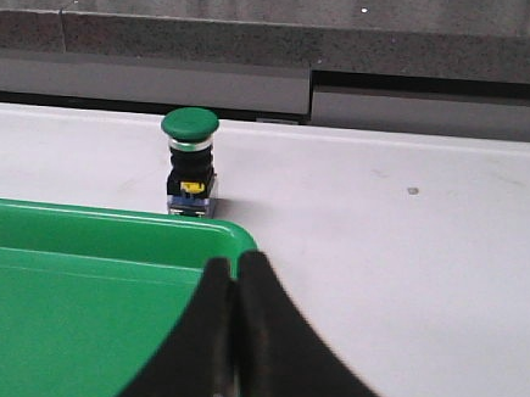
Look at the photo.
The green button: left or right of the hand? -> left
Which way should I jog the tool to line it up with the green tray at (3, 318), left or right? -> left
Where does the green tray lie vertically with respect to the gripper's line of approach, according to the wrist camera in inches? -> 5.8 inches down
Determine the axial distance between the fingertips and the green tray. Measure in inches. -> 7.4 inches
